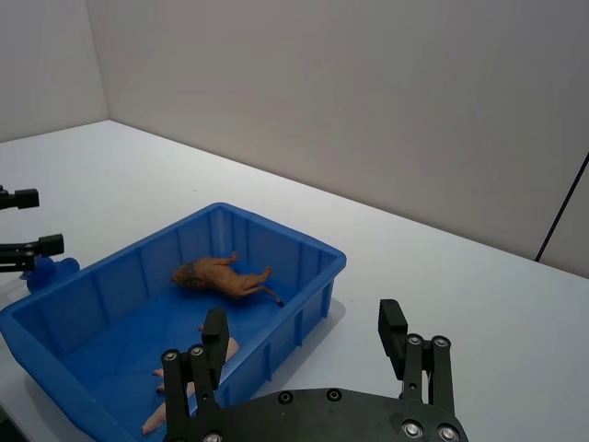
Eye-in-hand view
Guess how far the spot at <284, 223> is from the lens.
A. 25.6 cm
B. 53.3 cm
B
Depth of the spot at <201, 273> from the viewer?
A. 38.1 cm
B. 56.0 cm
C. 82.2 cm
A
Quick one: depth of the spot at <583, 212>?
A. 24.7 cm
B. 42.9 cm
B
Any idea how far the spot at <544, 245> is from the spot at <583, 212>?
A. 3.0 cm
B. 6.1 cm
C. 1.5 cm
B
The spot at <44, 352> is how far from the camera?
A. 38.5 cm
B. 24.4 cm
B
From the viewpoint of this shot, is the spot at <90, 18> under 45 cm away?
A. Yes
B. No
B
